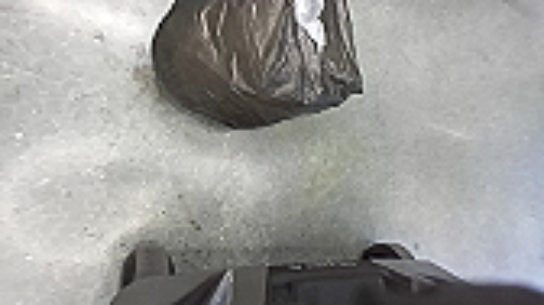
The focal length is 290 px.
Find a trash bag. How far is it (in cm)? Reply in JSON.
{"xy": [254, 69], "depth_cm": 43.4}
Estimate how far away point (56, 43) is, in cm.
51.6
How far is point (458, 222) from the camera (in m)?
1.069
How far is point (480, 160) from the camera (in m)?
1.154
